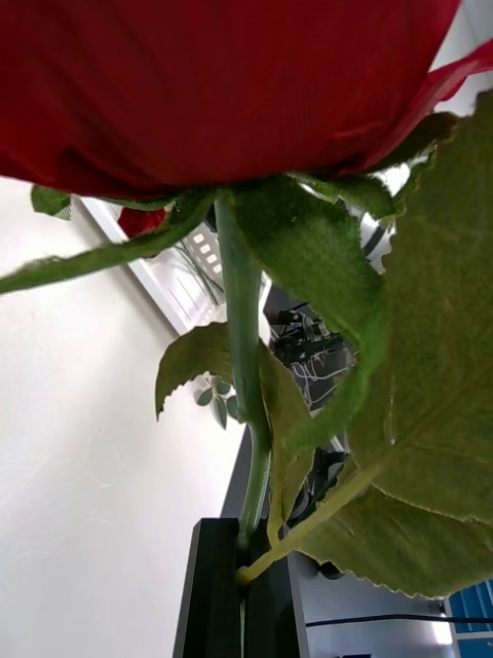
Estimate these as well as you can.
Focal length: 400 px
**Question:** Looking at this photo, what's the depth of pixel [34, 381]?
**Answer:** 42.9 centimeters.

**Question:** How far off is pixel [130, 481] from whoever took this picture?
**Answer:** 48.7 centimeters.

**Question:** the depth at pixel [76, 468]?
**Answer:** 43.2 centimeters.

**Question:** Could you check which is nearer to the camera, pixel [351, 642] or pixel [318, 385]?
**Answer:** Pixel [351, 642].

